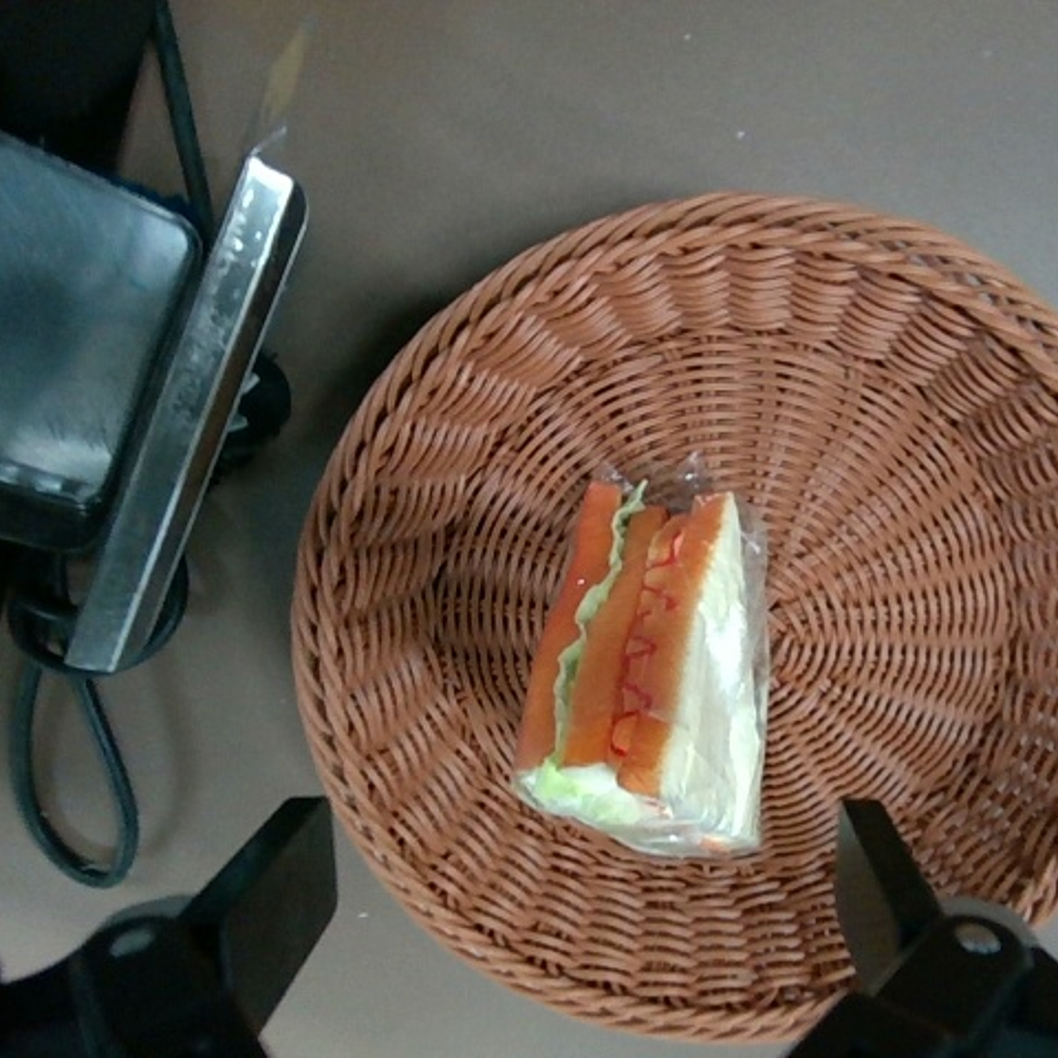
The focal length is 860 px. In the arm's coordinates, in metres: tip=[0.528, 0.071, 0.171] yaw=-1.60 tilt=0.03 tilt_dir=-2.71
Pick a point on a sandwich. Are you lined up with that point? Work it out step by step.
Sandwich: at (646, 671)
Going straight down, the gripper lands at: (603, 712)
Error right in the picture ~ 0.011 m
Error up in the picture ~ 0.006 m
Picture right, in the arm's axes = (cos(yaw), sin(yaw)) = (cos(-1.60), sin(-1.60)) = (-0.029, -1.000)
Picture up, in the arm's axes = (-sin(yaw), cos(yaw)) = (1.000, -0.029)
Move = error right * picture right + error up * picture up = 0.011 * (-0.029, -1.000) + 0.006 * (1.000, -0.029) = (0.006, -0.011) m
New position = tip + move = (0.528, 0.071) + (0.006, -0.011) = (0.534, 0.060) m
Distance to move = sqrt(0.006**2 + (-0.011)**2) = 0.013 m
Lined up (within 0.02 m)? 0.013 < 0.02, so yes
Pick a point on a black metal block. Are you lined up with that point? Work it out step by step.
Black metal block: at (78, 353)
Going straight down, the gripper lands at: (603, 712)
Error right in the picture ~ -0.158 m
Error up in the picture ~ 0.090 m
Picture right, in the arm's axes = (cos(yaw), sin(yaw)) = (cos(-1.60), sin(-1.60)) = (-0.029, -1.000)
Picture up, in the arm's axes = (-sin(yaw), cos(yaw)) = (1.000, -0.029)
Move = error right * picture right + error up * picture up = -0.158 * (-0.029, -1.000) + 0.090 * (1.000, -0.029) = (0.095, 0.155) m
New position = tip + move = (0.528, 0.071) + (0.095, 0.155) = (0.623, 0.226) m
Distance to move = sqrt(0.095**2 + 0.155**2) = 0.182 m
Lined up (within 0.02 m)? 0.182 >= 0.02, so no
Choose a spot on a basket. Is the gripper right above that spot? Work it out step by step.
Basket: at (981, 574)
Going straight down, the gripper lands at: (603, 712)
Error right in the picture ~ 0.135 m
Error up in the picture ~ 0.009 m
Picture right, in the arm's axes = (cos(yaw), sin(yaw)) = (cos(-1.60), sin(-1.60)) = (-0.029, -1.000)
Picture up, in the arm's axes = (-sin(yaw), cos(yaw)) = (1.000, -0.029)
Move = error right * picture right + error up * picture up = 0.135 * (-0.029, -1.000) + 0.009 * (1.000, -0.029) = (0.005, -0.135) m
New position = tip + move = (0.528, 0.071) + (0.005, -0.135) = (0.533, -0.064) m
Distance to move = sqrt(0.005**2 + (-0.135)**2) = 0.135 m
Lined up (within 0.02 m)? 0.135 >= 0.02, so no
